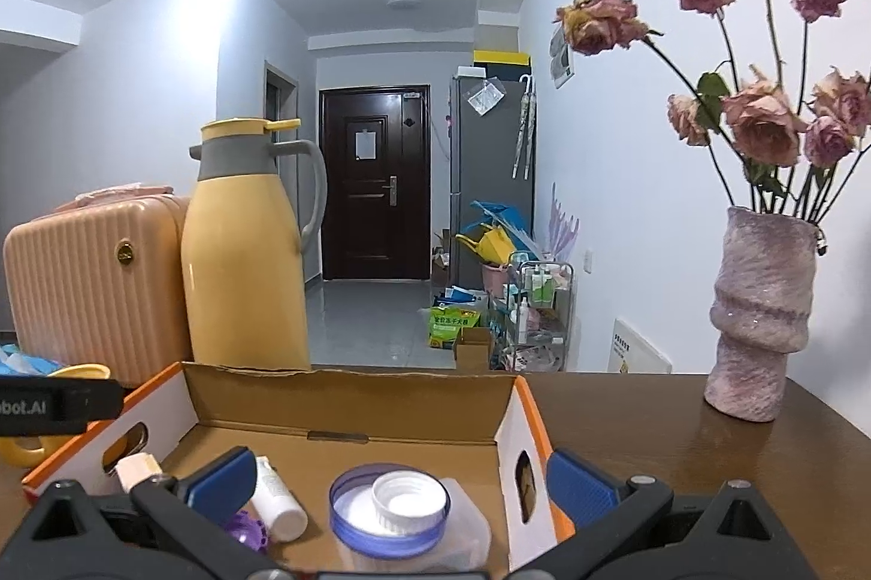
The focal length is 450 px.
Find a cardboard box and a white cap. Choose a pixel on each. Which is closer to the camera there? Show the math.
Cardboard box: pixel (473, 348), depth ~ 213.0 cm
White cap: pixel (410, 501), depth ~ 23.4 cm
Depths: 23.4 < 213.0
Answer: white cap
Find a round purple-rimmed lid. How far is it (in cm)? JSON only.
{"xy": [373, 544], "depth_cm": 21.3}
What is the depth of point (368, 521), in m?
0.225
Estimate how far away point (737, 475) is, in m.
0.321
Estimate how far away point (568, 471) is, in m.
0.117
